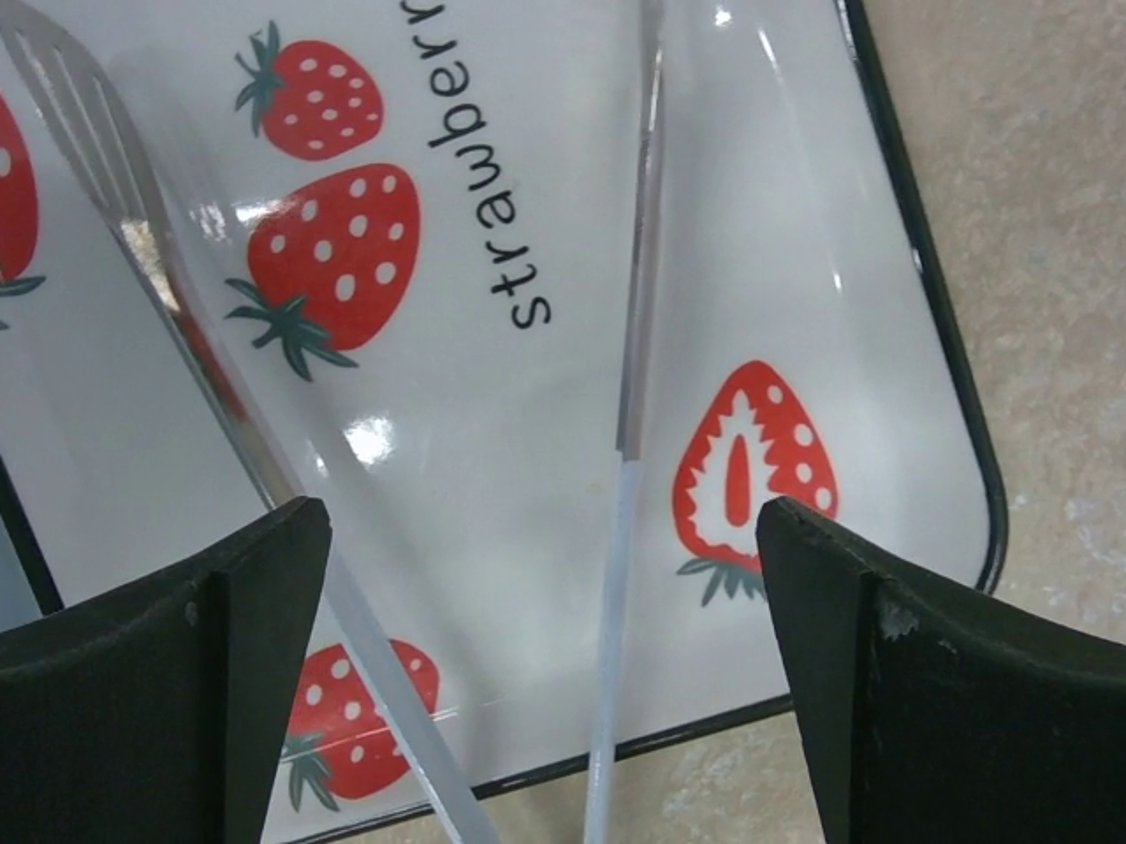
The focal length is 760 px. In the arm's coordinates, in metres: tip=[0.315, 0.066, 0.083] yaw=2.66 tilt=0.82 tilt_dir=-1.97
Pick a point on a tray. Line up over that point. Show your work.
Tray: at (847, 264)
Spot straight below the gripper: (569, 469)
Error right in the picture ≈ 0.075 m
Error up in the picture ≈ 0.056 m
Picture right, in the arm's axes = (cos(yaw), sin(yaw)) = (cos(2.66), sin(2.66)) = (-0.886, 0.463)
Picture up, in the arm's axes = (-sin(yaw), cos(yaw)) = (-0.463, -0.886)
Move = error right × picture right + error up × picture up = 0.075 × (-0.886, 0.463) + 0.056 × (-0.463, -0.886) = (-0.092, -0.015) m
Goal = tip + move = (0.315, 0.066) + (-0.092, -0.015) = (0.223, 0.051) m
Length of the move = √((-0.092)² + (-0.015)²) = 0.093 m
Already lined up (within 0.02 m)? 0.093 ≥ 0.02, so no
